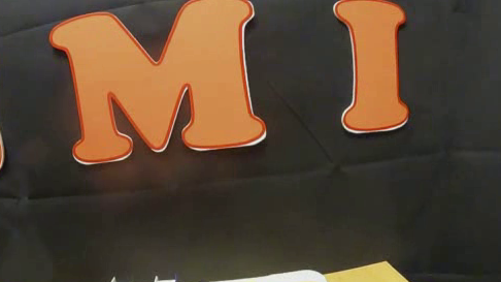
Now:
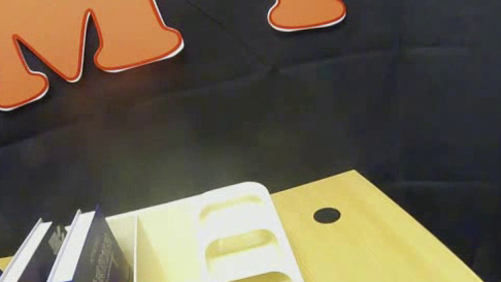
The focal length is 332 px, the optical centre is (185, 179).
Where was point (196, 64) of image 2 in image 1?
[271, 152]
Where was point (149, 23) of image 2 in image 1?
[240, 109]
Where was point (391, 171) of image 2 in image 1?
[418, 264]
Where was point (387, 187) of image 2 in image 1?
[413, 278]
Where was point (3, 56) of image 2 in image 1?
[94, 110]
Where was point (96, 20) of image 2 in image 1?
[191, 96]
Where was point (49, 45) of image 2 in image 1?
[142, 111]
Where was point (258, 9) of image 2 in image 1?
[335, 109]
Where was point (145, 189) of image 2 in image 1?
[198, 259]
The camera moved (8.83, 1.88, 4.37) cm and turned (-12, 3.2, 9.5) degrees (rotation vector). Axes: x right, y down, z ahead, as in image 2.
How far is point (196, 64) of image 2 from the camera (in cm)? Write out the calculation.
Same point in image 1: (271, 152)
Lens distortion: too large to triangulate
Estimated depth ≈ 52.3 cm
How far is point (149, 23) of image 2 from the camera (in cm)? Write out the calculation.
Same point in image 1: (240, 109)
Lens distortion: too large to triangulate
Estimated depth ≈ 47.0 cm
